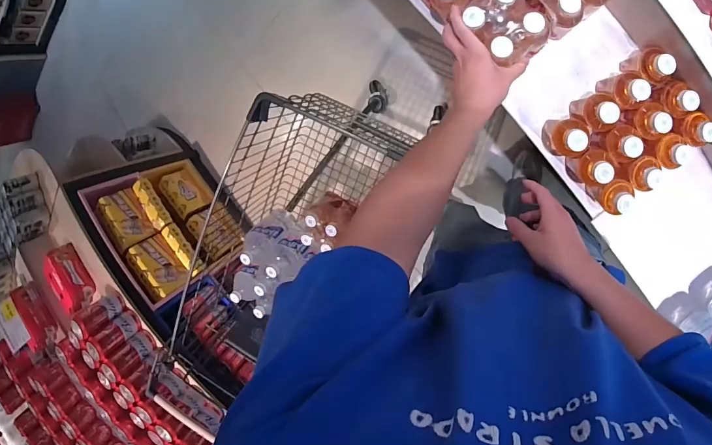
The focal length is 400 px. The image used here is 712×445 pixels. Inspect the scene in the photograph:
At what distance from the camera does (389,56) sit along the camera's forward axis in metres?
1.39

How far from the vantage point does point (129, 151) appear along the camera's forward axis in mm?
1524

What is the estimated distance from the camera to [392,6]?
4.390 feet

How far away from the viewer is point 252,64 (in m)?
1.59

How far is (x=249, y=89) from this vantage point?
5.367ft

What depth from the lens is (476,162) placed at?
1391 mm

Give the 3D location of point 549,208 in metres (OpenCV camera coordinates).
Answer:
(0.252, -0.016, 0.482)

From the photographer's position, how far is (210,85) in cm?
165.9

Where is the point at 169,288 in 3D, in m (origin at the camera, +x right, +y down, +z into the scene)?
(-0.624, 0.214, 1.205)

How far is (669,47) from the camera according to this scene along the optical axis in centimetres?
39.7

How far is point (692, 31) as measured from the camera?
329 millimetres

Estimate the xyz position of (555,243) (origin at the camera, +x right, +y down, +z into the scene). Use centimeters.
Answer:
(24.4, 2.8, 45.3)
